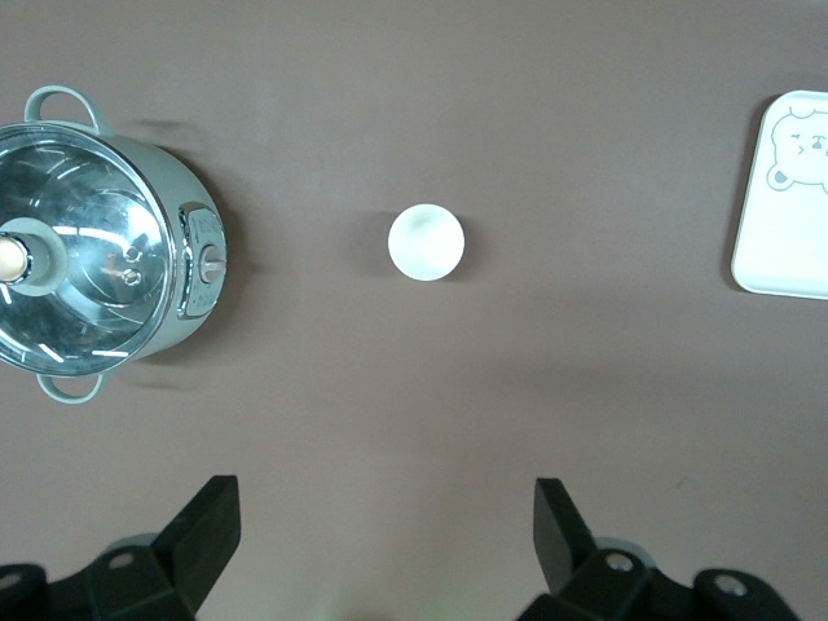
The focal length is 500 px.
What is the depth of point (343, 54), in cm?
55.8
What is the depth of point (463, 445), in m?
0.63
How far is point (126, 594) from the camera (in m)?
0.10
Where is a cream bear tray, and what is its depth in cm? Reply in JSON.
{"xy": [780, 258], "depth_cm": 56.7}
